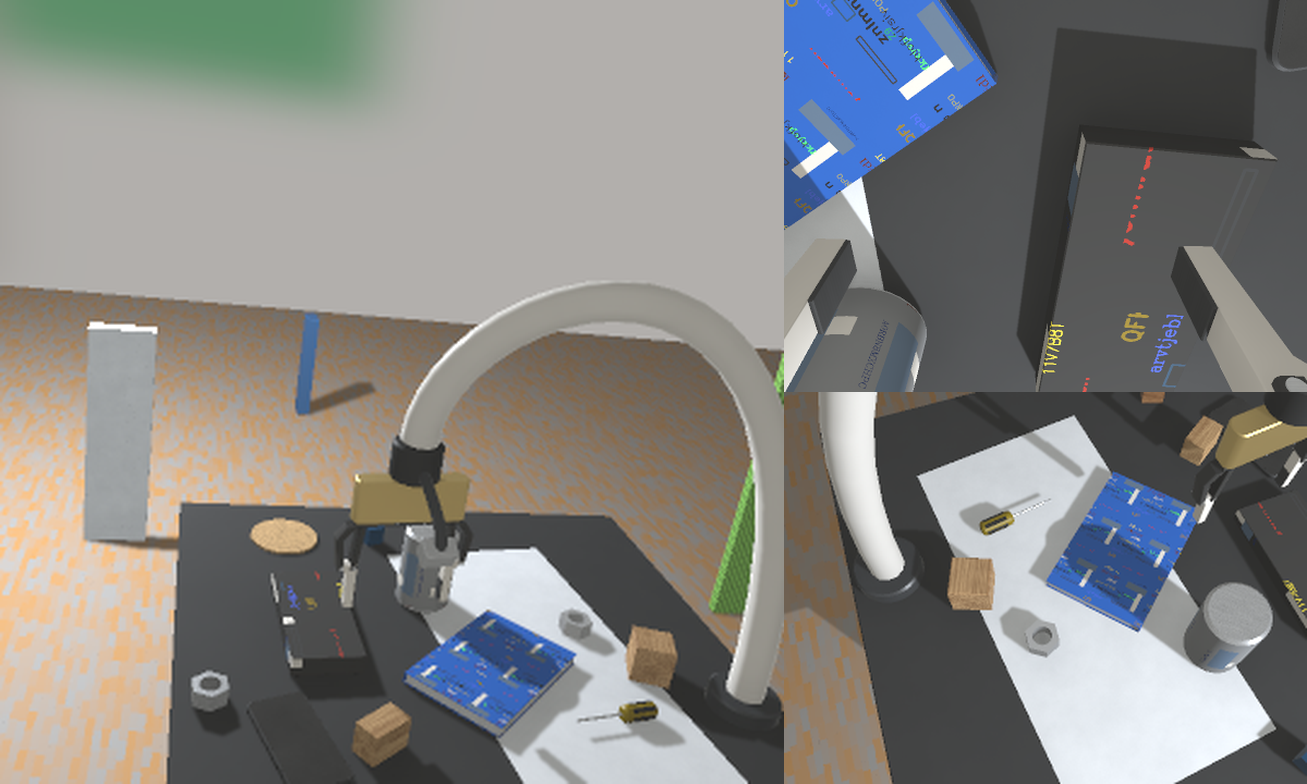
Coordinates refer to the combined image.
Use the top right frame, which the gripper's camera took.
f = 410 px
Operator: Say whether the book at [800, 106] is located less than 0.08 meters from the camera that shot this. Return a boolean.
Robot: false
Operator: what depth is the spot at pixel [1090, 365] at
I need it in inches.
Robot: 10.4 inches
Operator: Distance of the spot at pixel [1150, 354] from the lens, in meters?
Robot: 0.260 meters
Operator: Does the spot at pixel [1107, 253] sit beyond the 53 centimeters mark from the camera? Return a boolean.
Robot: false
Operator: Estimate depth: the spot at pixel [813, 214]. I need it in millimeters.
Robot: 225 millimeters
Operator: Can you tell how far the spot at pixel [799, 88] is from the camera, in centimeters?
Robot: 17.6 centimeters
